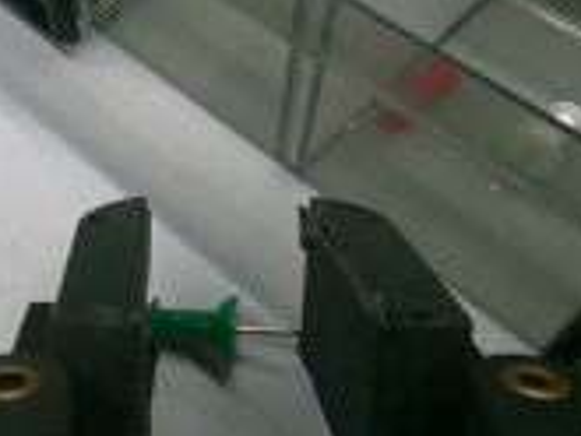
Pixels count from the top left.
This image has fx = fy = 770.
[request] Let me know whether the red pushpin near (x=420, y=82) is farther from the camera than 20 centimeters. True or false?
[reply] False.
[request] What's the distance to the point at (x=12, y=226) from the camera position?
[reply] 11.8 centimeters.
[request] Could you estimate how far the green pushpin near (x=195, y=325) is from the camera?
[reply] 10.7 centimeters.
